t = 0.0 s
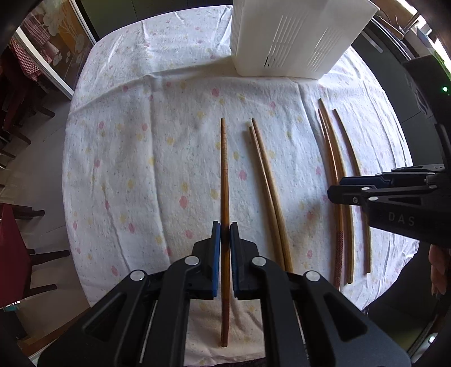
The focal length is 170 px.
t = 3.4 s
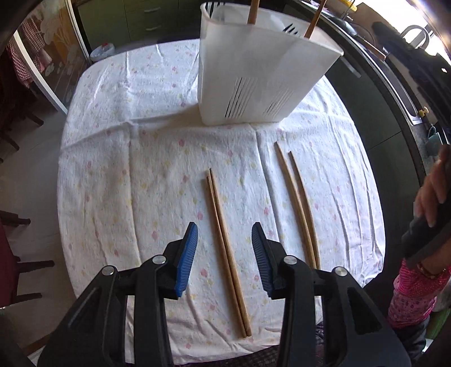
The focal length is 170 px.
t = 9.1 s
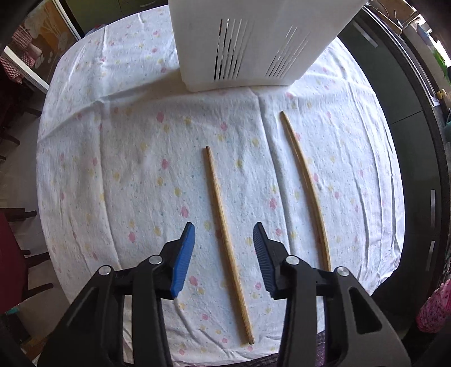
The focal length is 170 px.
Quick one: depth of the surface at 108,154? about 15.4 centimeters
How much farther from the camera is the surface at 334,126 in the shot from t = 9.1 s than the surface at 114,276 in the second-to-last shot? 12.4 centimeters
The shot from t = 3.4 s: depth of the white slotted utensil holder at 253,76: about 14.9 centimeters
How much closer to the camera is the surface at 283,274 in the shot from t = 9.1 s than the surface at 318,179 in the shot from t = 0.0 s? 10.0 centimeters
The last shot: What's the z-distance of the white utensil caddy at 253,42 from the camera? about 10.2 centimeters
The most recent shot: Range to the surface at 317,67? about 19.1 centimeters
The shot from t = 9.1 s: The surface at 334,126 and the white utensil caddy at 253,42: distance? about 15.2 centimeters
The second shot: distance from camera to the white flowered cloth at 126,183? about 20.2 centimeters
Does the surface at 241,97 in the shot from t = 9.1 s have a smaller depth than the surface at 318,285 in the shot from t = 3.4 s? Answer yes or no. no
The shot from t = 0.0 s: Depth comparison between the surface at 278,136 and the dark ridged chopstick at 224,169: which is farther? the surface at 278,136
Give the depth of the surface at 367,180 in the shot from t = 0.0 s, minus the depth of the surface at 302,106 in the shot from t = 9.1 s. -5.0 centimeters
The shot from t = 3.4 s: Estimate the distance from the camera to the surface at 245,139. about 23.8 centimeters
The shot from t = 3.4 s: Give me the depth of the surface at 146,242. about 19.0 centimeters
